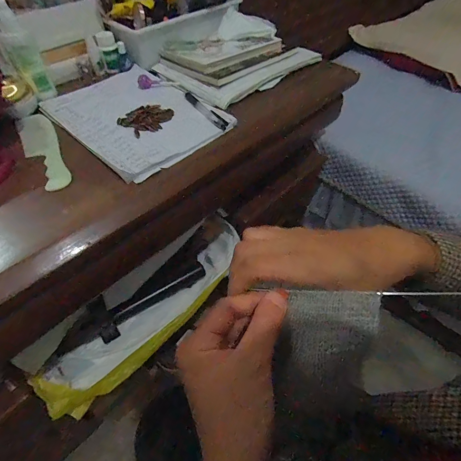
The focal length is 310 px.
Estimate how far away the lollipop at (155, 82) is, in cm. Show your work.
Edge pixels: (137, 84), (178, 84)
Physical size: about 7.7 cm
Size in pixels = 178 - 137 = 41 px
Distance = focal length * physical size / size in pixels = 310 * 7.7 / 41 = 58.2 cm
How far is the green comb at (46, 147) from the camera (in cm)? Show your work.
Edge pixels: (30, 116), (57, 190)
Physical size: about 12.2 cm
Size in pixels = sqrt((57 - 30)^2 + (190 - 116)^2) = 79 px
Distance = focal length * physical size / size in pixels = 310 * 12.2 / 79 = 47.9 cm
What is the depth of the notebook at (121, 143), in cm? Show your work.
Edge pixels: (39, 105), (236, 123)
Physical size: about 33.9 cm
Size in pixels = sqrt((236 - 39)^2 + (123 - 105)^2) = 198 px
Distance = focal length * physical size / size in pixels = 310 * 33.9 / 198 = 53.1 cm
